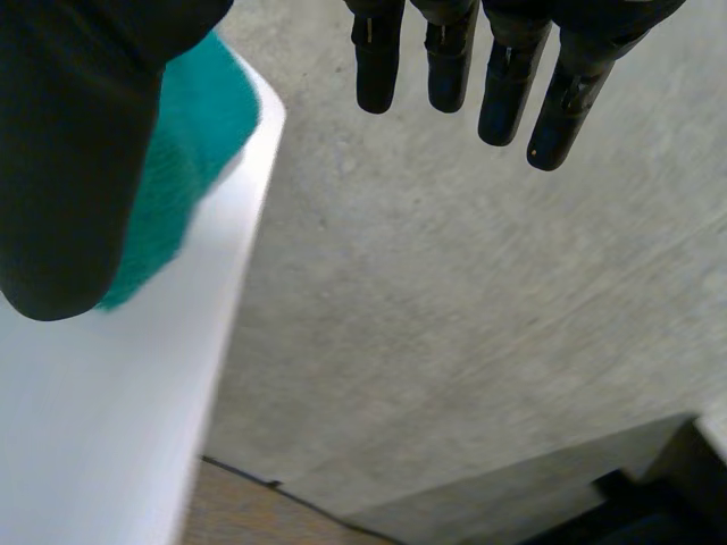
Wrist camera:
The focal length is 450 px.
1. Determine whether the surface at x=422, y=528 is located at a distance greater than 3000 mm from the camera. Answer yes or no.
no
2. Let me know the depth of the surface at x=650, y=50.
The camera is 502 mm from the surface at x=650, y=50.
3. Compute the norm of the vector from the surface at x=650, y=50 to the surface at x=565, y=404.
~641 mm
